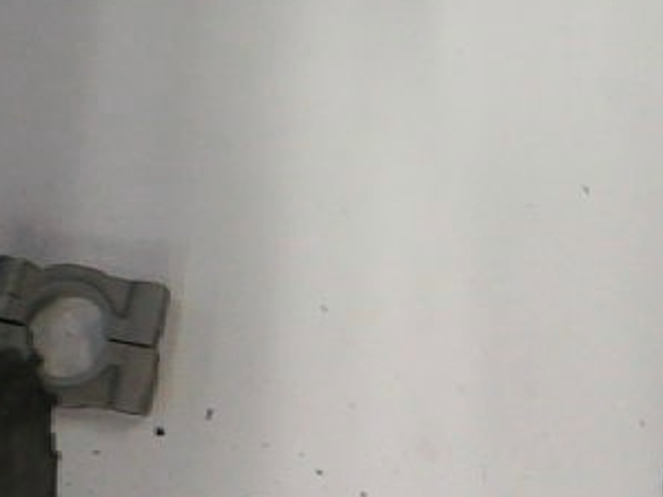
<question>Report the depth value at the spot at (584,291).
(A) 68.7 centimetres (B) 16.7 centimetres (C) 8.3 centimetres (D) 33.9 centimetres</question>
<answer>(D)</answer>
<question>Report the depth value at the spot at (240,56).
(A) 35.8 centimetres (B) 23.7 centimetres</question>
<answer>(A)</answer>
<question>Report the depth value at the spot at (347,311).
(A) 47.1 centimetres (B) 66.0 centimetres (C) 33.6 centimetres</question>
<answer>(C)</answer>
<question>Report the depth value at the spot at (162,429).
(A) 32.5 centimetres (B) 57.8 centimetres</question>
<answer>(A)</answer>
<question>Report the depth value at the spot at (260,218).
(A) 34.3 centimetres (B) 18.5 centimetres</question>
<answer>(A)</answer>
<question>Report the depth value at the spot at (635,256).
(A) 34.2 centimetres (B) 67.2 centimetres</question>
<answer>(A)</answer>
